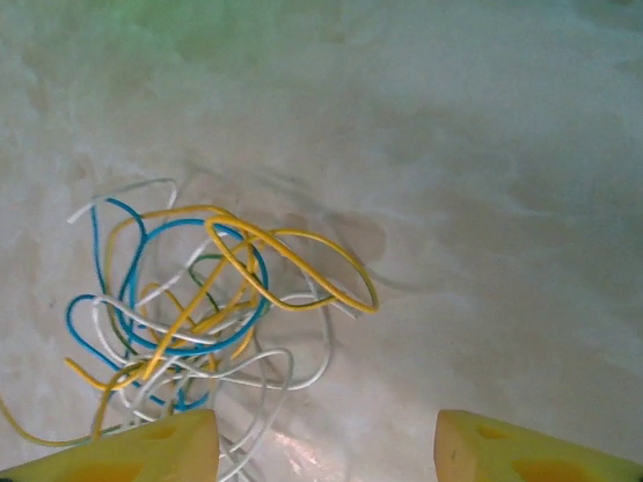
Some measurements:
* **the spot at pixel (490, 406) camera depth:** 125 millimeters
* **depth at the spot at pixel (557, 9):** 133 millimeters
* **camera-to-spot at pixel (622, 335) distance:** 113 millimeters
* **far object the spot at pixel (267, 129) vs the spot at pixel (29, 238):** The spot at pixel (29, 238)
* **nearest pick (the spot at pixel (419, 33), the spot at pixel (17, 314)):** The spot at pixel (419, 33)
